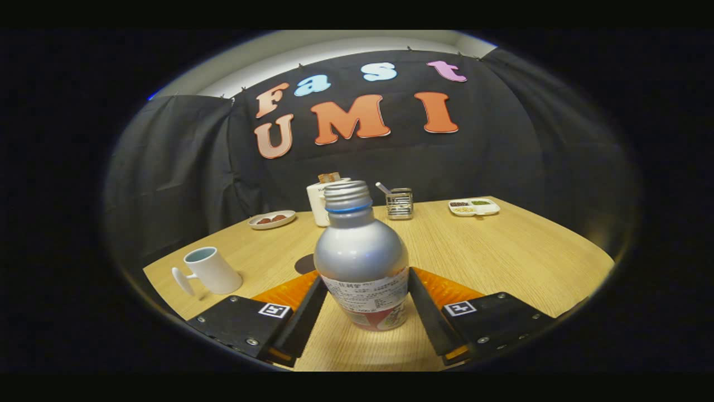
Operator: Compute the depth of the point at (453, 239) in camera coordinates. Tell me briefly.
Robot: 38.5 cm from the camera.
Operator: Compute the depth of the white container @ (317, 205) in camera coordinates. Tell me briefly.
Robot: 58.4 cm from the camera.
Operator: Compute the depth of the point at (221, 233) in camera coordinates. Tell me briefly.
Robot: 62.9 cm from the camera.
